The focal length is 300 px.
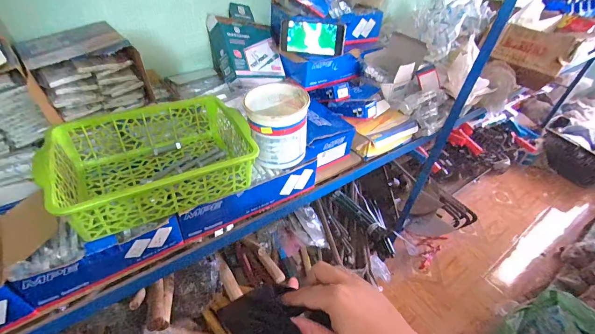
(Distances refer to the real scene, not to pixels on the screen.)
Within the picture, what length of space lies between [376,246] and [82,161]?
1.008 m

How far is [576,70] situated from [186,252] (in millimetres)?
2408

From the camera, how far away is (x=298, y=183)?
632 millimetres

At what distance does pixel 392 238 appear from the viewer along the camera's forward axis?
1.209 metres

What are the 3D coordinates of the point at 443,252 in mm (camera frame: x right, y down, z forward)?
(700, 410, 1445)

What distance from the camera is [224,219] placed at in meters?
0.563

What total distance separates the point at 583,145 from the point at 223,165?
2304mm

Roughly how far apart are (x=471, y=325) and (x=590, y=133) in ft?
5.291

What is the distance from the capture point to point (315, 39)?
796mm

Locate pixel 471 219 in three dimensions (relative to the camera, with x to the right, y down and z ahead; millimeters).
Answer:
(792, 237, 1375)

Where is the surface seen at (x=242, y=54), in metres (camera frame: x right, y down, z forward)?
(-0.144, -0.292, 0.785)

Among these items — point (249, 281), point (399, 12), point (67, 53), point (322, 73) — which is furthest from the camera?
point (399, 12)

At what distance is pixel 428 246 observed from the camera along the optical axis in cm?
145.0

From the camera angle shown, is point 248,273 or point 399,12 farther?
point 399,12

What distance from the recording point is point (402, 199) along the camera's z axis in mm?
1314

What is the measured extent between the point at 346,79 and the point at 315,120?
0.245 meters

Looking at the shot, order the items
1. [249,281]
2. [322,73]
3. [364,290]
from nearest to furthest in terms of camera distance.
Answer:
[364,290] < [322,73] < [249,281]

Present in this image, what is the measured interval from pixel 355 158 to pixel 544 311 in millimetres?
603

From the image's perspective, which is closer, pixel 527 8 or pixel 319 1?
pixel 319 1

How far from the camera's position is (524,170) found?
1.975m

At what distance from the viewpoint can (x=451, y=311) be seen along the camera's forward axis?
124.8cm

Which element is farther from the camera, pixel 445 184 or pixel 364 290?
pixel 445 184

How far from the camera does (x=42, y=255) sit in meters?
0.419
